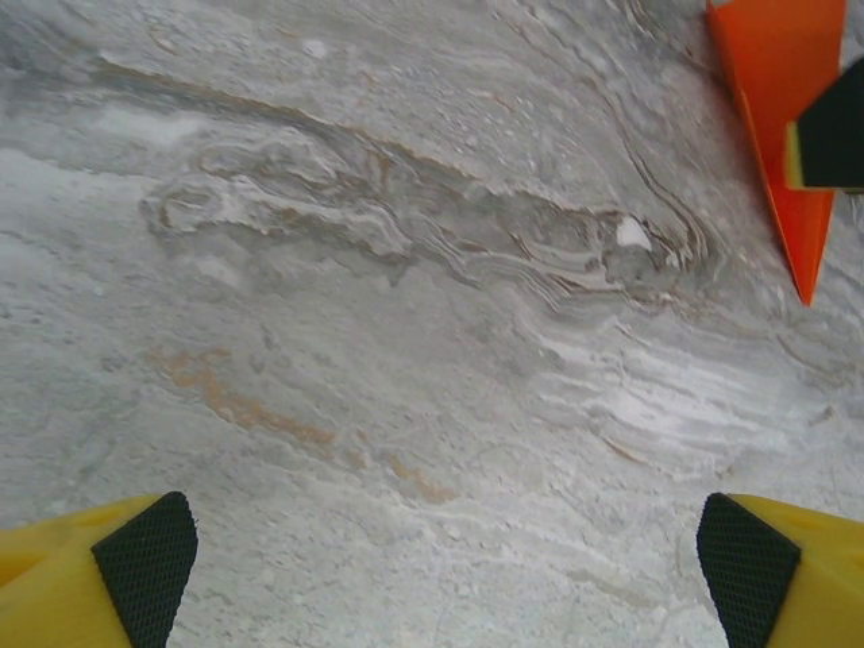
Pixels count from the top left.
(1) How far does the TCP still need to travel forward to reach the level of the orange paper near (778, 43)? (in mm) A rough figure will do. Digits only.
Solution: 294
(2) How should I move — left/right, up/down — so the gripper aims at the orange paper? (in mm) A rough figure will do.
Solution: right: 202 and up: 89
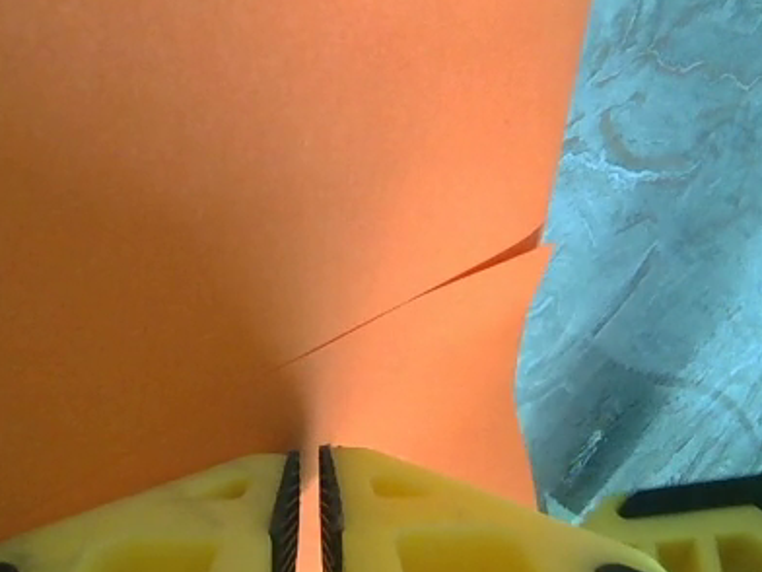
(3) How should I move — left/right, up/down — so the gripper aims at the thin orange-red paper sheet near (109, 69)? (in mm) A rough figure will do.
Solution: left: 15 and up: 55
